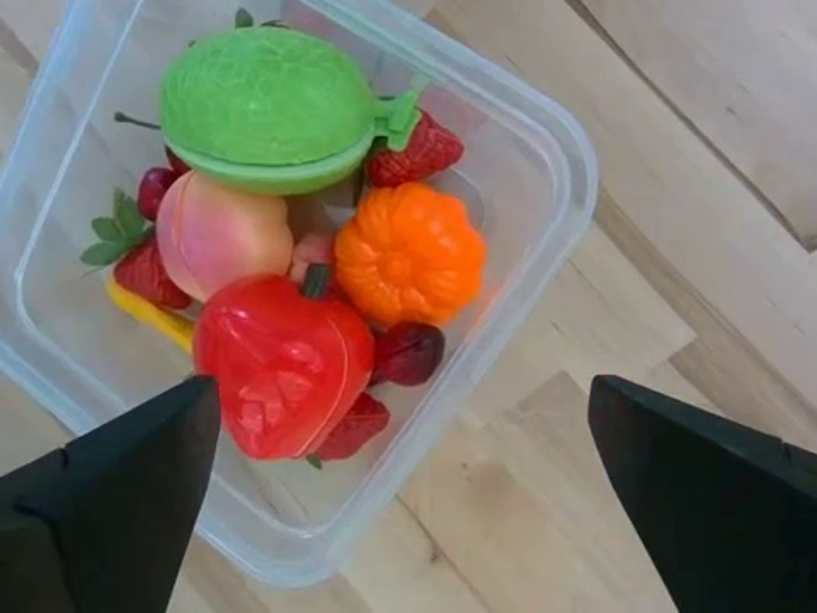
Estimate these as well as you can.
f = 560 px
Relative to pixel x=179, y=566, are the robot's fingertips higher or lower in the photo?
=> higher
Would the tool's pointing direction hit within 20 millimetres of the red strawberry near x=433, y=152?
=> no
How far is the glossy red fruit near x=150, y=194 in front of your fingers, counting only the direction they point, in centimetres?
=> 12.6
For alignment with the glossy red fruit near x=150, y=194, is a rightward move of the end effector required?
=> no
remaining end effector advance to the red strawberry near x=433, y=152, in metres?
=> 0.100
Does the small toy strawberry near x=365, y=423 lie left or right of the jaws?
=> left
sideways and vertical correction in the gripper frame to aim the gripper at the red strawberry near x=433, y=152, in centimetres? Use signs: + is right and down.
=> [1.1, -3.8]
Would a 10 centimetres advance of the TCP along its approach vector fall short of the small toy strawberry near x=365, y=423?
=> no
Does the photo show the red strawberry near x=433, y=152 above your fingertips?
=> yes
